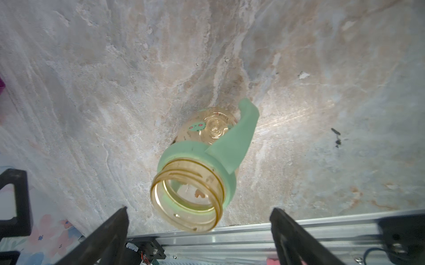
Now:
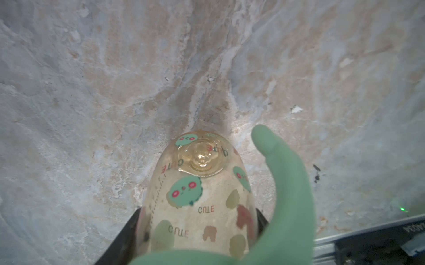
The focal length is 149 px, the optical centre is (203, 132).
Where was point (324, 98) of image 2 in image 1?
[331, 62]
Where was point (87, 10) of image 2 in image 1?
[151, 29]
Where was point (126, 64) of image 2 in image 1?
[172, 58]
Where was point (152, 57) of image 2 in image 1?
[187, 51]
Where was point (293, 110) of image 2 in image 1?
[301, 77]
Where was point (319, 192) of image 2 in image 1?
[344, 158]
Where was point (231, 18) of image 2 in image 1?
[238, 12]
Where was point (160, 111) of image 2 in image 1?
[194, 89]
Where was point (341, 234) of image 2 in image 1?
[384, 212]
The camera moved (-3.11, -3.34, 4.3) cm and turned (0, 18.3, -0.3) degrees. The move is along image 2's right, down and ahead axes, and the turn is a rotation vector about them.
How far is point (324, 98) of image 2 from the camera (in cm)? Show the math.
Same point in image 1: (331, 62)
Lens distortion: small
With the camera's turn undone = (331, 62) rotated by (0, -18.3, 0.3) degrees = (265, 75)
Disparity in x = 265 − 324 = -59 px
Pixels from centre = 265 − 203 = 62 px
Depth = (focal length × move right − pixels from centre × move ahead) ÷ disparity = (149 × (-3.11) − 62 × 4.3) ÷ (-59) = (-463.39 − 266.6) ÷ (-59) = -729.99 ÷ (-59) = 12.4 cm
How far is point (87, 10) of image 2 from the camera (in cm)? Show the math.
Same point in image 1: (151, 29)
Lens distortion: small, but non-square pixels can throw off triangulation
Depth ≈ 9.8 cm
